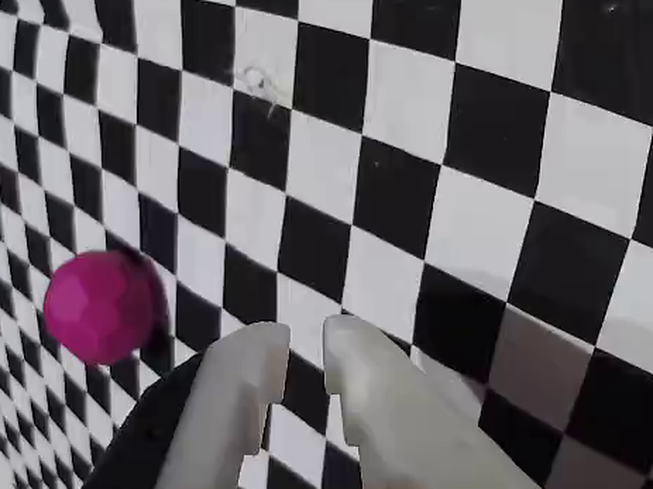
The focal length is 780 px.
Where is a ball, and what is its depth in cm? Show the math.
Pixel: (100, 305)
Edge pixels: (97, 251), (113, 364)
Span in the image = √((113 − 97)² + (364 − 251)²) = 114 px
Real span ≈ 3.3 cm
Depth = focal length × real span ÷ span in the image = 780 × 3.3 ÷ 114 = 22.6 cm
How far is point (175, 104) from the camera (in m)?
0.200
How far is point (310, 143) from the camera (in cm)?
16.6
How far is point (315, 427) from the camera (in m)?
0.192
